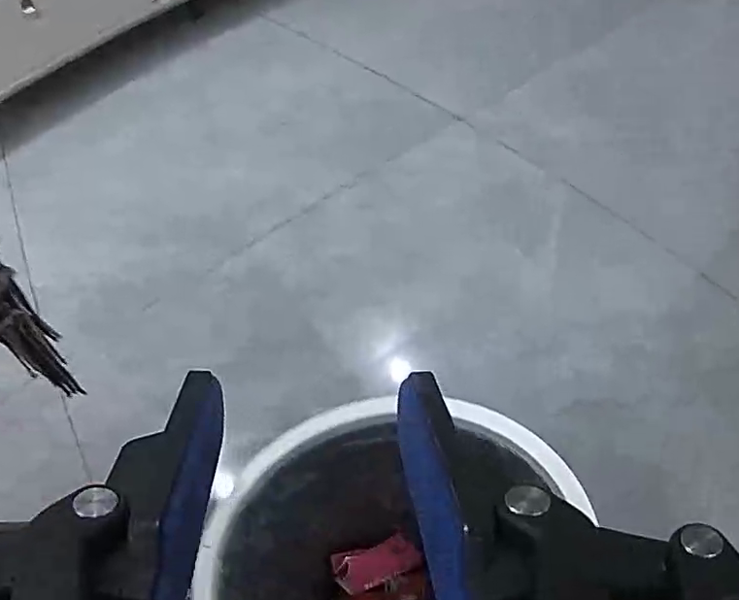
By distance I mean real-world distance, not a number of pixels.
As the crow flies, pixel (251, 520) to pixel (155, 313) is five hundred forty-nine millimetres.
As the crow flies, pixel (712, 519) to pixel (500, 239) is four hundred eighty-one millimetres.
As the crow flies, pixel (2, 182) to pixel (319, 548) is one thousand two hundred eight millimetres.
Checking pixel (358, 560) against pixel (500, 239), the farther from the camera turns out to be pixel (500, 239).
